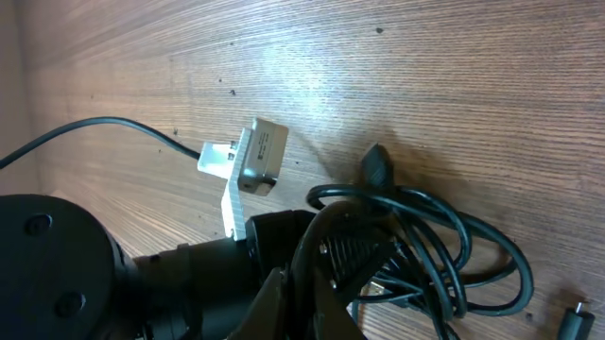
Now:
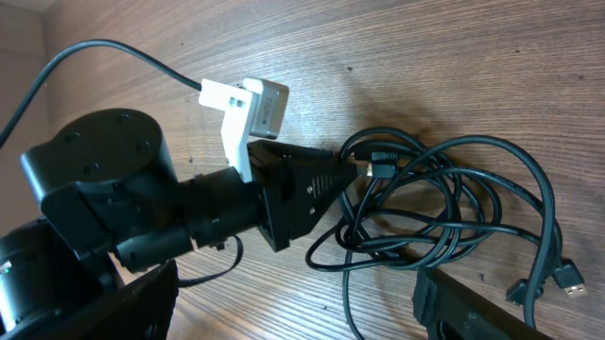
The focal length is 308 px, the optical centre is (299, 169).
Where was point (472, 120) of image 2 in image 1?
[547, 114]
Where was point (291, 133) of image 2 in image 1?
[296, 110]
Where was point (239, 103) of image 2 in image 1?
moved
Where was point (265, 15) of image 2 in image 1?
out of view
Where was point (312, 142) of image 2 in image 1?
[321, 124]
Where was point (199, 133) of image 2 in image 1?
[185, 101]
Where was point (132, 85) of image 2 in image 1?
[109, 36]
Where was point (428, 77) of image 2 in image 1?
[490, 50]
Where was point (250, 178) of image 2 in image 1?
moved
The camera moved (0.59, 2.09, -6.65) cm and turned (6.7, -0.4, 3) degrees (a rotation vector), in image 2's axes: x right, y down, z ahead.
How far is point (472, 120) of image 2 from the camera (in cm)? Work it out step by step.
Same point in image 1: (547, 114)
Lens distortion: small
With the camera's turn undone = (547, 114) rotated by (-6.7, 0.4, -3) degrees = (544, 138)
Parallax in x = 544 - 472 = 72 px
Pixels from centre = 544 - 299 = 245 px
Depth = (focal length * move right - pixels from centre * move ahead) / parallax = (308 * 0.59 - 245 * (-6.65)) / 72 = (181.72 - (-1629.25)) / 72 = 1810.97 / 72 = 25.2 cm
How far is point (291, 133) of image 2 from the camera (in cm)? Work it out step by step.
Same point in image 1: (296, 110)
Lens distortion: small
With the camera's turn undone = (296, 110) rotated by (-6.7, 0.4, -3) degrees = (296, 147)
Parallax in y = 147 - 133 = 14 px
Pixels from centre = 147 - 169 = -22 px
Depth = (focal length * move down - pixels from centre * move ahead) / parallax = (308 * 2.09 - (-22) * (-6.65)) / 14 = (643.72 - 146.3) / 14 = 497.42 / 14 = 35.5 cm
